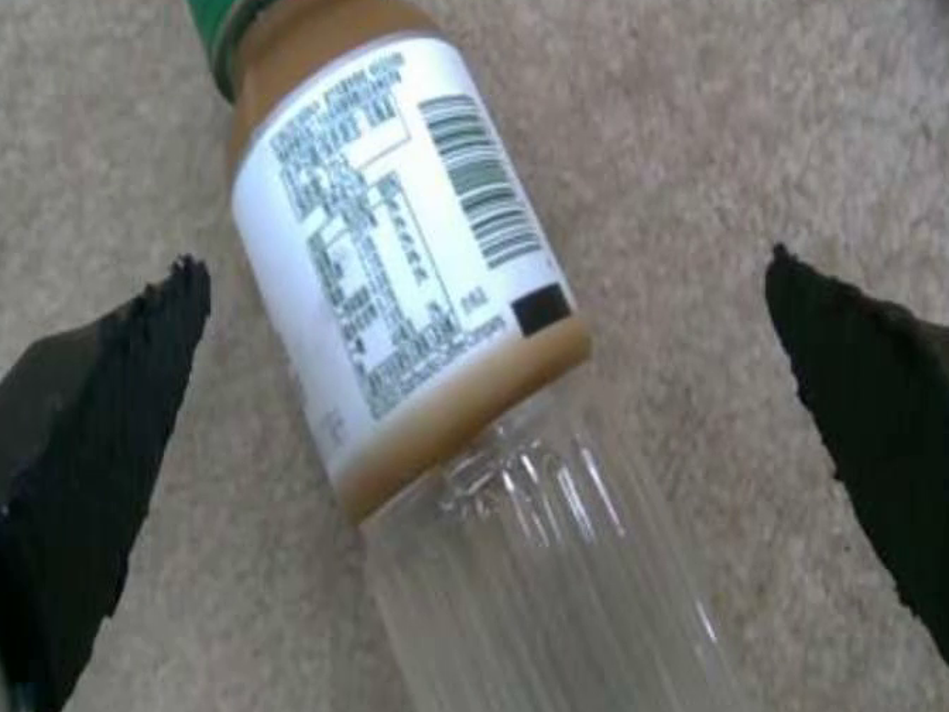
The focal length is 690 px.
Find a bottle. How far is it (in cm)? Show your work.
Pixel: (372, 79)
Endpoints: (293, 372), (561, 270)
Span in the image = sqrt((561 - 293)^2 + (372 - 270)^2) = 287 px
Physical span ≈ 4.9 cm
Depth = focal length * physical span / span in the image = 690 * 4.9 / 287 = 11.8 cm
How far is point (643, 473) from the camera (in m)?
0.16
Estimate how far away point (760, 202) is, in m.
0.17
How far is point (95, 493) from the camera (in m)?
0.09
